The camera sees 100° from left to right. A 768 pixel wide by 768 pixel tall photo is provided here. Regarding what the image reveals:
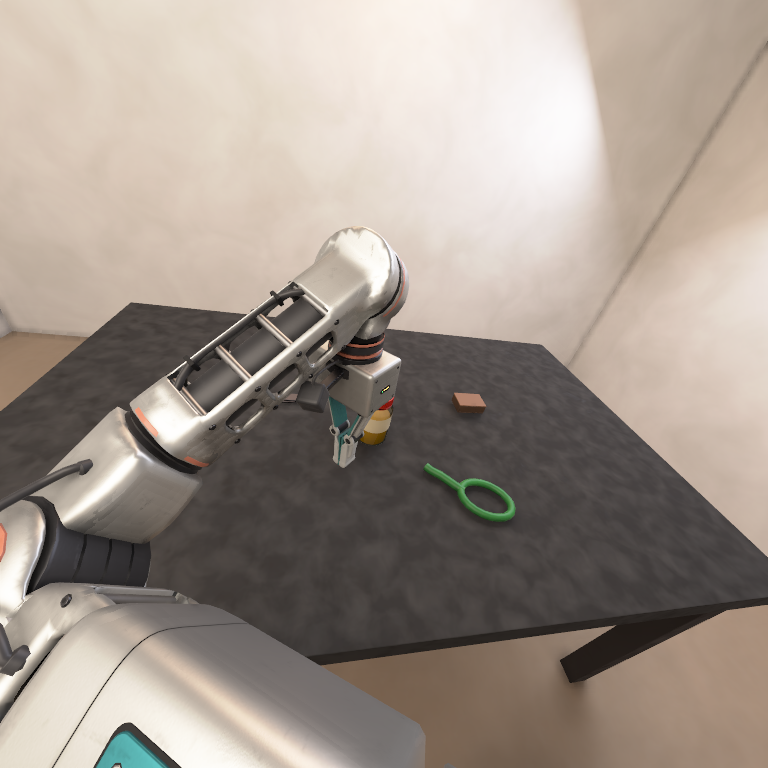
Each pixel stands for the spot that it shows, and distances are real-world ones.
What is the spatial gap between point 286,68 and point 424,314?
1.468 m

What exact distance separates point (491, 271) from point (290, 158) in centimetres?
139.1

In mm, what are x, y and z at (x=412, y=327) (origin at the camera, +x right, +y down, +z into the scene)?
(211, -417, 2367)

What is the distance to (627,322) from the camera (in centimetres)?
230.9

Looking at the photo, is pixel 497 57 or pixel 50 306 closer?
pixel 497 57

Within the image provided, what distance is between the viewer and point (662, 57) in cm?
163.9

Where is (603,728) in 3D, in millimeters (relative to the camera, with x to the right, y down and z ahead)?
(677, 1063, 989)

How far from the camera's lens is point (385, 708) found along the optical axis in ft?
0.541

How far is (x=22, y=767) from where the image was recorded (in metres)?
0.119

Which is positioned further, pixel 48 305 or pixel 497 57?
pixel 48 305

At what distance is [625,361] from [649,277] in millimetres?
580

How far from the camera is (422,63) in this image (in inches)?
59.89

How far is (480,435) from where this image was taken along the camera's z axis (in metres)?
0.853

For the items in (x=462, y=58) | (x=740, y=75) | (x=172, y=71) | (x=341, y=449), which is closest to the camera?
(x=341, y=449)

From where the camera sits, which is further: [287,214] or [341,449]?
[287,214]

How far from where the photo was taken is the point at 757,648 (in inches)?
49.93

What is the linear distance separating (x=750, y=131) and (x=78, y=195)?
138.84 inches

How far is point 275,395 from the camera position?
291mm

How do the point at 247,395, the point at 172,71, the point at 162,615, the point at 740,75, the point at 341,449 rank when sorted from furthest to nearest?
the point at 740,75 → the point at 172,71 → the point at 341,449 → the point at 247,395 → the point at 162,615

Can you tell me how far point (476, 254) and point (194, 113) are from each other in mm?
1671

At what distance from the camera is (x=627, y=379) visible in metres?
2.283

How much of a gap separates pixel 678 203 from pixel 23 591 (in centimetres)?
304.1

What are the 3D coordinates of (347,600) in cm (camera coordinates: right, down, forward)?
(-5.5, 32.9, 48.6)
